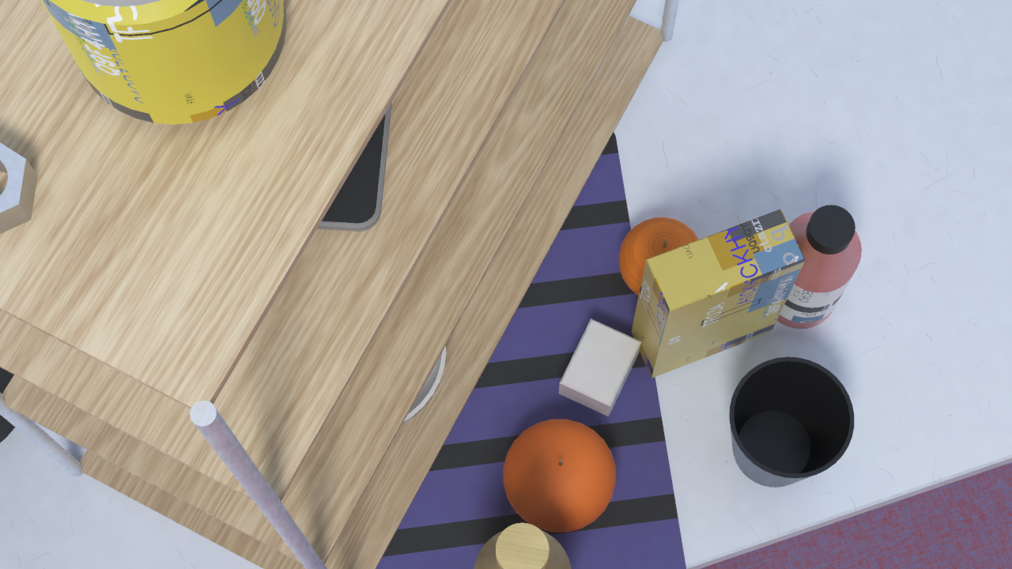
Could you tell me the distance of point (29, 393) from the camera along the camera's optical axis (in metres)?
1.02

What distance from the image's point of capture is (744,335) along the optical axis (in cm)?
120.8

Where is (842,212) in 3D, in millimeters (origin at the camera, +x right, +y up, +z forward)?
(220, 47, 1112)

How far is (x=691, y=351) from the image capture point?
119.1 cm

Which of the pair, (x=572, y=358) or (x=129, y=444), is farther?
(x=572, y=358)

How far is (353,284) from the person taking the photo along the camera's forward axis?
0.85 meters

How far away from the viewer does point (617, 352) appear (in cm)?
119.5

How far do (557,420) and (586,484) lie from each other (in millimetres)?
52

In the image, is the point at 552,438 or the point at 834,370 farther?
the point at 834,370

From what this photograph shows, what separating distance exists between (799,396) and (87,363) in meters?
0.54

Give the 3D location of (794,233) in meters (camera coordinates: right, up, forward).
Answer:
(0.193, 0.034, 1.141)

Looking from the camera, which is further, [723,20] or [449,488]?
[723,20]

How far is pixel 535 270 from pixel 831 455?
0.26m

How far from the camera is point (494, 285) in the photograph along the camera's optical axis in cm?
124.1

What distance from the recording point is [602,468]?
3.737ft

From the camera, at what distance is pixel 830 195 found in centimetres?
126.6

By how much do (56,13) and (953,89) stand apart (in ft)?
2.81

